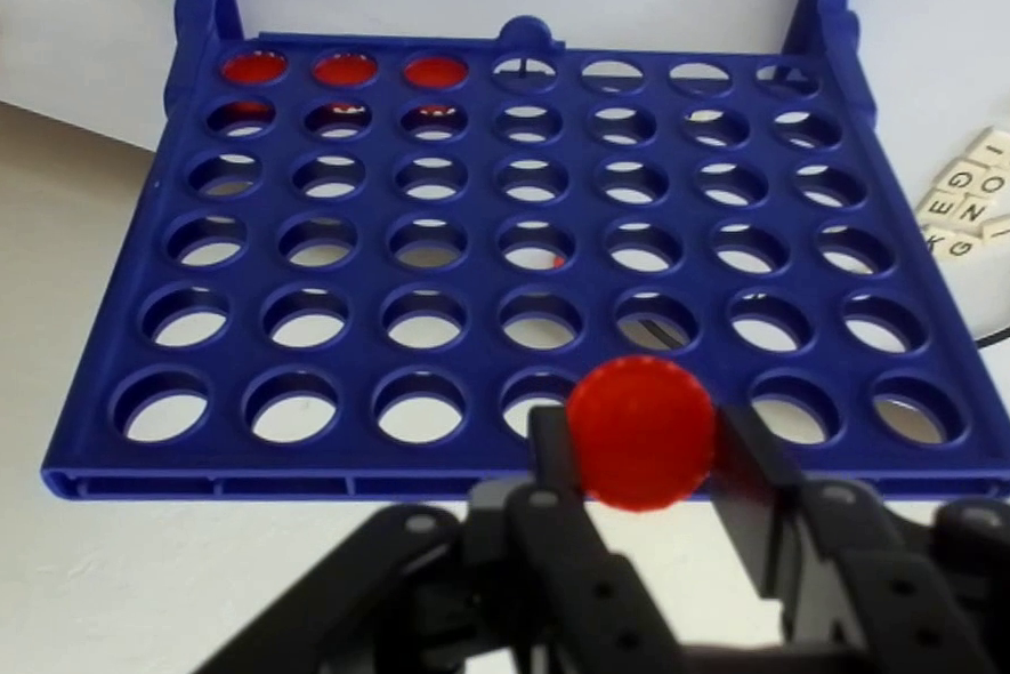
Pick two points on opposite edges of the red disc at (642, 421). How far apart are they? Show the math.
Physical span ≈ 3.2 cm
Edge pixels: (631, 355), (658, 509)
Apparent span = √((658 − 631)² + (509 − 355)²) = 156 px
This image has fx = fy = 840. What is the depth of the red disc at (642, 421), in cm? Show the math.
Distance from the camera = focal length × physical span / apparent span = 840 × 3.2 / 156 = 17.2 cm
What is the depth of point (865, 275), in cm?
26.4
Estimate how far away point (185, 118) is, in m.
0.300
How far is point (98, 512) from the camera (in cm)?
37.1
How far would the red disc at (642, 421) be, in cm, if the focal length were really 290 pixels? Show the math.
Distance from the camera = focal length × physical span / apparent span = 290 × 3.2 / 156 = 5.9 cm
